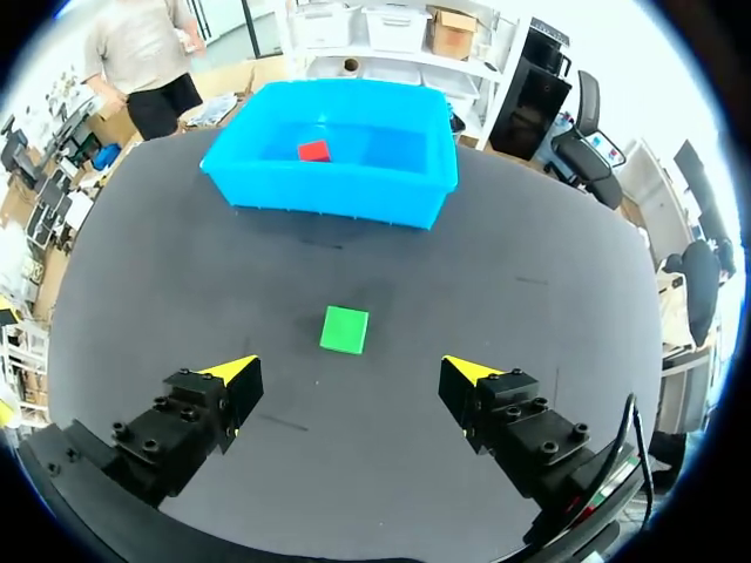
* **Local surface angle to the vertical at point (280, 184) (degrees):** 1°
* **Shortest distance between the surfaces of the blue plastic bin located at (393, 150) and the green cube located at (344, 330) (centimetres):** 9 centimetres
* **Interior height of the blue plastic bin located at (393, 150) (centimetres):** 7 centimetres
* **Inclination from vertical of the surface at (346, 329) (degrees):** 89°
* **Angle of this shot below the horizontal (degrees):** 70°
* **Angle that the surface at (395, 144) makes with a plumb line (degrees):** 88°
